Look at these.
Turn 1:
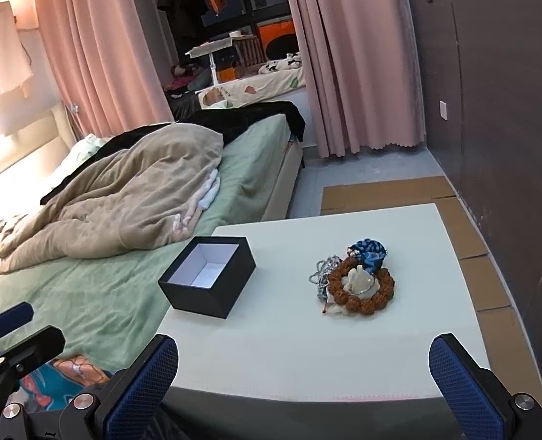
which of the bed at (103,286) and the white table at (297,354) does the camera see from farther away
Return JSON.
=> {"value": "bed"}
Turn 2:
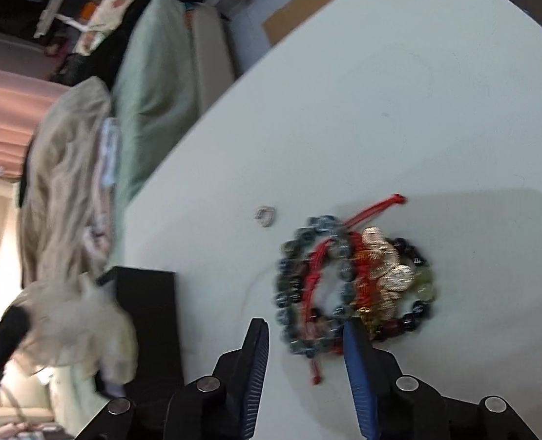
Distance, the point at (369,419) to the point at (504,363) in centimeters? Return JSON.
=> {"value_cm": 6.5}
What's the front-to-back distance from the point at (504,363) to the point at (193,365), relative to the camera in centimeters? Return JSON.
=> {"value_cm": 13.7}
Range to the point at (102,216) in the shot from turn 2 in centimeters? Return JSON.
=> {"value_cm": 45.0}
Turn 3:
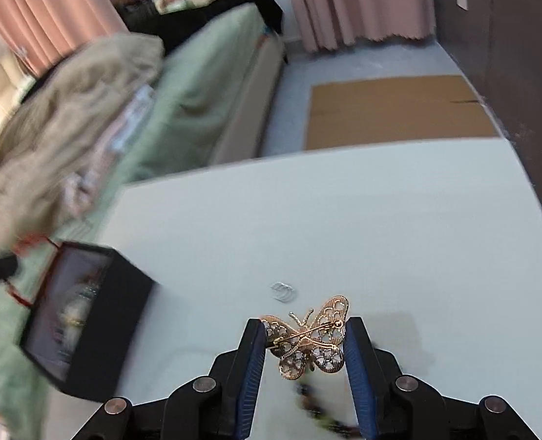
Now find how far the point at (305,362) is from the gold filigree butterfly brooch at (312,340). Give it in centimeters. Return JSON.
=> {"value_cm": 1.0}
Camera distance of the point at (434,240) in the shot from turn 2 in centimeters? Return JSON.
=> {"value_cm": 11.1}
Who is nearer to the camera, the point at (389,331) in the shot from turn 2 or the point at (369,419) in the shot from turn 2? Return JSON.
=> {"value": "point at (369,419) in the shot from turn 2"}
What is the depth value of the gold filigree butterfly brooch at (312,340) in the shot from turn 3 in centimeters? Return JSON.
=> {"value_cm": 12.0}
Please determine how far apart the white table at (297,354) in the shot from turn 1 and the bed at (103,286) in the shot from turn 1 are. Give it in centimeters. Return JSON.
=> {"value_cm": 47.1}
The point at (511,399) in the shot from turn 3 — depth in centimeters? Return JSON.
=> {"value_cm": 10.5}
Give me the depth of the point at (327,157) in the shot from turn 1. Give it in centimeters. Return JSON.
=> {"value_cm": 206.2}
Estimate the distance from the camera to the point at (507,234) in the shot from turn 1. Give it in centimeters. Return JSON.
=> {"value_cm": 78.0}
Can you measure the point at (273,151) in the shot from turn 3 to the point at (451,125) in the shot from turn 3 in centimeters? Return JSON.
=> {"value_cm": 63.6}
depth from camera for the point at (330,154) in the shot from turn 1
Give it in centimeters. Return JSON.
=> {"value_cm": 207.1}
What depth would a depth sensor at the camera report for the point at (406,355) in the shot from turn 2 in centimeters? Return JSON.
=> {"value_cm": 10.8}
